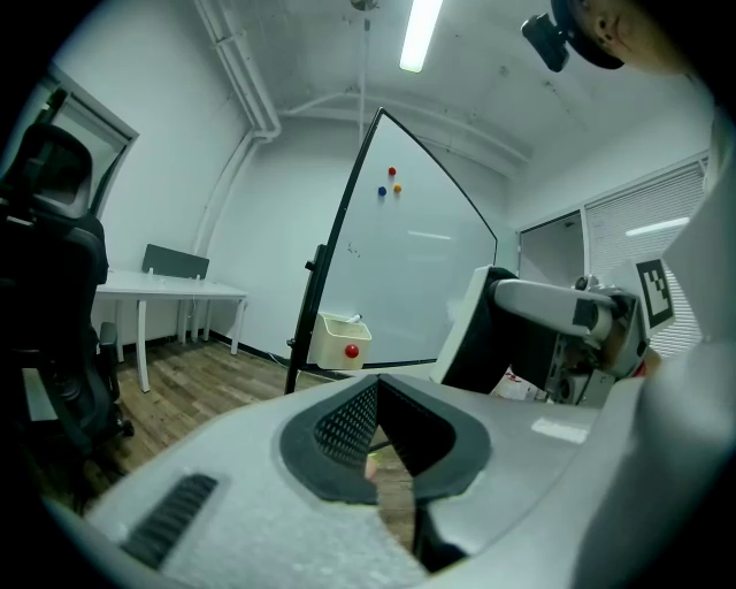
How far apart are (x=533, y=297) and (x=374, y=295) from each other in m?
0.45

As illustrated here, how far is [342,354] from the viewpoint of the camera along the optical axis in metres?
0.37

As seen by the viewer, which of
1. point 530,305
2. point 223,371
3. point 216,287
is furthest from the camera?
point 216,287

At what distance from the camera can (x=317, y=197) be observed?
191.4 cm

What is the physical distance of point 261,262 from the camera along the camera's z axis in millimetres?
1859

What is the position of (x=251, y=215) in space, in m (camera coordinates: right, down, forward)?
(-1.523, -0.959, 1.836)

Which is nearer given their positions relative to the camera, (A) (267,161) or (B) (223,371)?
(B) (223,371)

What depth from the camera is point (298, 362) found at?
16.24 inches

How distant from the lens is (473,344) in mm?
123

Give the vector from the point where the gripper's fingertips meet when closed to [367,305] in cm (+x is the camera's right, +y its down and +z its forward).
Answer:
(-2.2, -1.2, 40.8)

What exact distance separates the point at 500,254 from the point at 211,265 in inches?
144.06

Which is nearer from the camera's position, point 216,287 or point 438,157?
point 216,287

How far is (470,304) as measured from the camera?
133 millimetres

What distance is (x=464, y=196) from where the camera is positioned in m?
0.80

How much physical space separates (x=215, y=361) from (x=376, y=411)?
7.354 feet

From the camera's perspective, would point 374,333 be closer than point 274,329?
Yes

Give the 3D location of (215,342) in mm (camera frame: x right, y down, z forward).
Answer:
(-2059, 669, 1788)

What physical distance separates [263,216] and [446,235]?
2.13 metres

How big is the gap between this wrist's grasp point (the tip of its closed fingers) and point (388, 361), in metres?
0.53

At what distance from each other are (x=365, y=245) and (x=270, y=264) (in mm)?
1820

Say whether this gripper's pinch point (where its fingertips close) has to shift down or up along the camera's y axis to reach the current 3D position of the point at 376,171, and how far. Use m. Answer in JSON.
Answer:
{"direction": "up", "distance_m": 0.430}

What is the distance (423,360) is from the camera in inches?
28.59

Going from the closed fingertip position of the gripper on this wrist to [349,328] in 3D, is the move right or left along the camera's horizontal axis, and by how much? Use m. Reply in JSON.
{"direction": "left", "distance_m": 0.067}

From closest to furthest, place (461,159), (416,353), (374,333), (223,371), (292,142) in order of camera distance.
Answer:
(374,333) < (416,353) < (223,371) < (292,142) < (461,159)

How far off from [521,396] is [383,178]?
281.4cm

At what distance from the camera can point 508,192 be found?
2.04 meters

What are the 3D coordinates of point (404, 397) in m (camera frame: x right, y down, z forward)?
(0.016, 0.052, 0.077)
